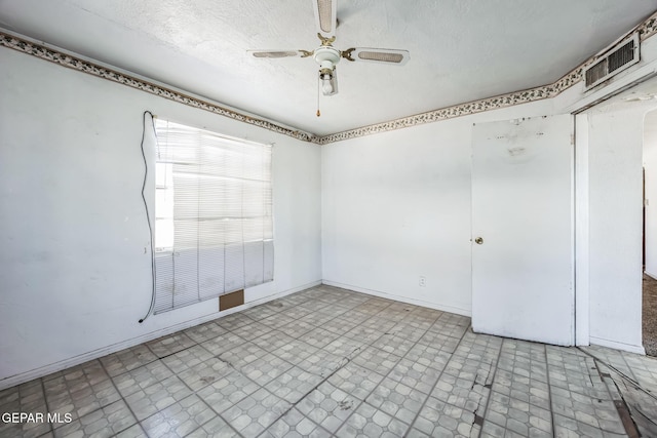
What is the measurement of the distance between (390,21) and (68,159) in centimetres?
279

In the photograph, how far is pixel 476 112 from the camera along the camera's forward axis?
3.19 m

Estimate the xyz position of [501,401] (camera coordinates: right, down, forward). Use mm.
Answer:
(1197, 1265, 1805)

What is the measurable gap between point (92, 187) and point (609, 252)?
4.78 metres

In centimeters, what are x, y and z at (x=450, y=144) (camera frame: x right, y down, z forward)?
(156, -96, 335)

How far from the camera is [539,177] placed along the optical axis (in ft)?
8.33

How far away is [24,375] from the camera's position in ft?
6.61

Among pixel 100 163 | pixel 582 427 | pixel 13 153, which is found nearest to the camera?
pixel 582 427

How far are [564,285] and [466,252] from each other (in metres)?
0.95

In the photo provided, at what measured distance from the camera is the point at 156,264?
2684mm

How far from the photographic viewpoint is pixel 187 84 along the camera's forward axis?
2.76 meters

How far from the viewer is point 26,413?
1.72 m

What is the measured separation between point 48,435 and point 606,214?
4587 millimetres

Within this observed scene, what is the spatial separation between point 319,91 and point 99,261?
2.71 m

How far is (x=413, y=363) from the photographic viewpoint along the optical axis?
2260 millimetres

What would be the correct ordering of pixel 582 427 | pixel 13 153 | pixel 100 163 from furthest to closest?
pixel 100 163 > pixel 13 153 > pixel 582 427

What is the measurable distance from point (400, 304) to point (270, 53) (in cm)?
336

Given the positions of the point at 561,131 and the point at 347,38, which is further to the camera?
the point at 561,131

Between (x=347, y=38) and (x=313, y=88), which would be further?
(x=313, y=88)

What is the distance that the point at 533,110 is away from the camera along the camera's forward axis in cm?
288

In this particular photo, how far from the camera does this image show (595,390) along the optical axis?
74.3 inches

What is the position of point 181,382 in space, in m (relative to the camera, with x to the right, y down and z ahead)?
(-1.15, 1.28, 2.04)
